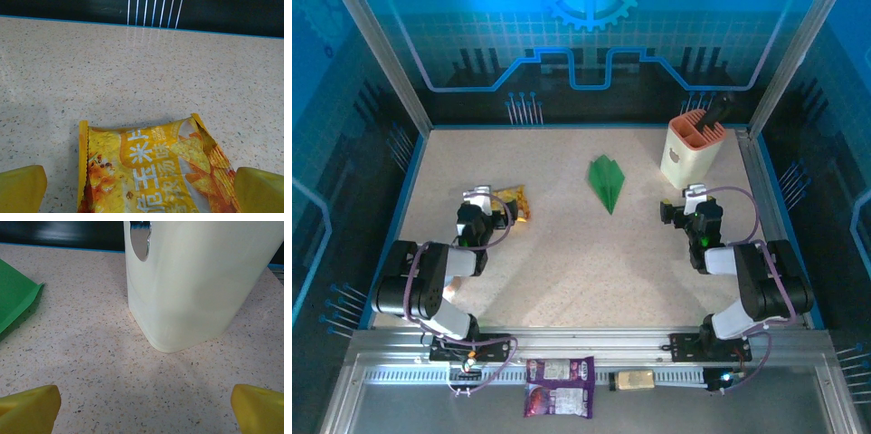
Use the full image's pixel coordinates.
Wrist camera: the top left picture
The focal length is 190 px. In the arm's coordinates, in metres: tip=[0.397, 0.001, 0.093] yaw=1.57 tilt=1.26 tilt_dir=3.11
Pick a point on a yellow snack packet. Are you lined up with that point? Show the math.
Yellow snack packet: at (151, 176)
Going straight down, the gripper lands at: (133, 202)
Gap right in the picture ~ 0.011 m
Gap up in the picture ~ 0.016 m
Picture right, in the arm's axes = (cos(yaw), sin(yaw)) = (cos(1.57), sin(1.57)) = (0.001, 1.000)
Picture up, in the arm's axes = (-sin(yaw), cos(yaw)) = (-1.000, 0.001)
Move = gap right * picture right + gap up * picture up = 0.011 * (0.001, 1.000) + 0.016 * (-1.000, 0.001) = (-0.016, 0.011) m
Goal = tip + move = (0.397, 0.001) + (-0.016, 0.011) = (0.381, 0.012) m
Length of the move = sqrt((-0.016)**2 + 0.011**2) = 0.019 m
Lined up (within 0.02 m)? 0.019 < 0.02, so yes
